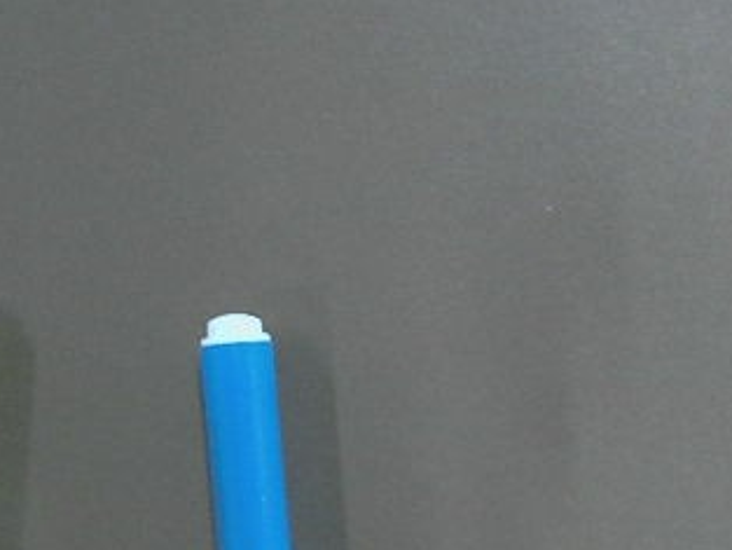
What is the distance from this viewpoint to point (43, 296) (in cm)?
23.9

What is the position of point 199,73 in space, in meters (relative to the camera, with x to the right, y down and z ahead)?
(-0.036, -0.044, 0.241)

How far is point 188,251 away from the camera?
237 mm

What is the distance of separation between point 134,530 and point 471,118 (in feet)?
0.376

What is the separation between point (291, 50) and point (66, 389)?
89 mm

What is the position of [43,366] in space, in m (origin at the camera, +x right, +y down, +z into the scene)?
(-0.070, 0.020, 0.237)

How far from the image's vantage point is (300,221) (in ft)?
0.773

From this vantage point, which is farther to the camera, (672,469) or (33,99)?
(33,99)

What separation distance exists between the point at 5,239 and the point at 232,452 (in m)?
0.072

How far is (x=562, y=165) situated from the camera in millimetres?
232

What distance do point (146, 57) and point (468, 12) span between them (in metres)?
0.072

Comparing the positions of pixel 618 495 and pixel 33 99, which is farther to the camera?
pixel 33 99

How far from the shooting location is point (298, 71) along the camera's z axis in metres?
0.239

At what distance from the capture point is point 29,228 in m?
0.241

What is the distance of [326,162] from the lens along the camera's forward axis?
9.31 inches

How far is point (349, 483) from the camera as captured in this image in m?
0.229

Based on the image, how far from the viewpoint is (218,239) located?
0.777ft

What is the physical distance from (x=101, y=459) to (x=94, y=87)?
0.268 feet

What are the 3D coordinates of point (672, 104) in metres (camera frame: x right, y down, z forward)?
(0.066, -0.037, 0.231)
